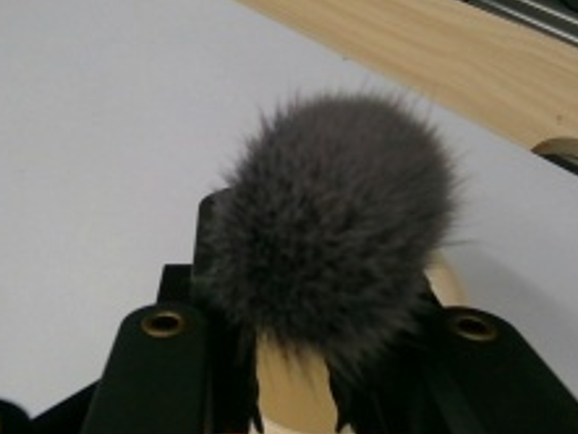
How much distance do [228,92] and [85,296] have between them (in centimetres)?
16.0

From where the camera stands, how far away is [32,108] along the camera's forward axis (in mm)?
397

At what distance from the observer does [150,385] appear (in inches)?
2.40

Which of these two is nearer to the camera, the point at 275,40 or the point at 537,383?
the point at 537,383

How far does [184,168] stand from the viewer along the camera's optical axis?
13.89 inches

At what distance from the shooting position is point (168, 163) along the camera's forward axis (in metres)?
0.357

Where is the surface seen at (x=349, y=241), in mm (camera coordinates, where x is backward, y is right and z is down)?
(-73, 7, 3)

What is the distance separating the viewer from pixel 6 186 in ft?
1.213

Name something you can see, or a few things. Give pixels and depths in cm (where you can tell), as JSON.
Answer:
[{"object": "holder", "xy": [302, 419]}, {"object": "fluffy grey brush", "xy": [328, 226], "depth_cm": 7.3}]

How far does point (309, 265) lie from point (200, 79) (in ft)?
1.086

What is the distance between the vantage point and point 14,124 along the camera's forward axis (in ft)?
1.291

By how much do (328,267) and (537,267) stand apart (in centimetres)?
26.3

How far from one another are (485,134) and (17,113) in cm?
32.0

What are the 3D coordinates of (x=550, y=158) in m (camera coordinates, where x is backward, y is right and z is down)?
(-0.358, 0.156, -0.036)

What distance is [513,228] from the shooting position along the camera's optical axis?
31.7cm

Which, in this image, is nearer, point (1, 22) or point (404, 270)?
point (404, 270)

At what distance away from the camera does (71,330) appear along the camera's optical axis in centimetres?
31.8

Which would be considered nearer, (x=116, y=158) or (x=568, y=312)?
(x=568, y=312)
